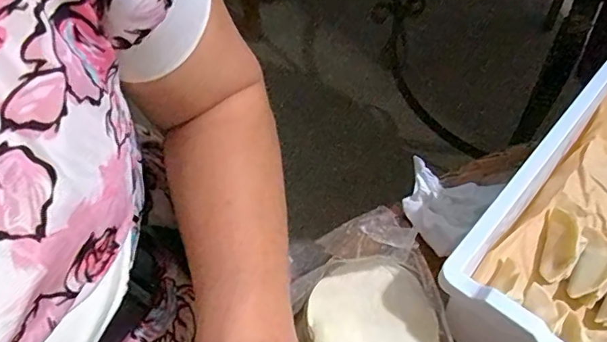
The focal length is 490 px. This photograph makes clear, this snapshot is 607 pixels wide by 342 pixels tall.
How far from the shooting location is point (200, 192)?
291 millimetres

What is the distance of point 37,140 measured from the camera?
0.184 m

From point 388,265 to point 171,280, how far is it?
14.3 cm

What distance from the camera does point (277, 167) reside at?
32.8 cm

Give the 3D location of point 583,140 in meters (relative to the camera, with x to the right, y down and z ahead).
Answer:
(0.238, -0.026, 0.395)

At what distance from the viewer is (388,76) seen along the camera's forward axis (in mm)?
1236

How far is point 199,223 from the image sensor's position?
286 mm

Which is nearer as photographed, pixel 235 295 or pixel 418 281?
pixel 235 295

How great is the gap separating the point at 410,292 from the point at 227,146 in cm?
15.2

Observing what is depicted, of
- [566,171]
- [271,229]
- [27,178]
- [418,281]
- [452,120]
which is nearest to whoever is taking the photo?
[27,178]

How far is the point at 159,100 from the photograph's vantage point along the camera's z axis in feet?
0.988

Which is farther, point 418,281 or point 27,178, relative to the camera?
point 418,281

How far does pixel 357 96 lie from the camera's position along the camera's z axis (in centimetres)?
132.9

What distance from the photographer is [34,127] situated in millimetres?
182

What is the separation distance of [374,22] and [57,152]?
3.818 ft

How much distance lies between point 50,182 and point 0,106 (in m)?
0.031

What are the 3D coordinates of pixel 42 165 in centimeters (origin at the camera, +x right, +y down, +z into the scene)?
(-9.1, -0.1, 18.7)

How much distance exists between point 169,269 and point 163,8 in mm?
175

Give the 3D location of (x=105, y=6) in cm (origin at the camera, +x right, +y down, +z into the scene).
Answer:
(-7.6, -6.4, 20.7)

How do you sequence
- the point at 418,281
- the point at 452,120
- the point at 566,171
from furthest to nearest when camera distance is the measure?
the point at 452,120 → the point at 566,171 → the point at 418,281

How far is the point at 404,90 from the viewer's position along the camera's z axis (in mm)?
1170

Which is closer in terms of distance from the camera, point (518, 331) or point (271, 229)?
point (518, 331)

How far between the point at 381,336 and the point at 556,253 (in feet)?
0.560
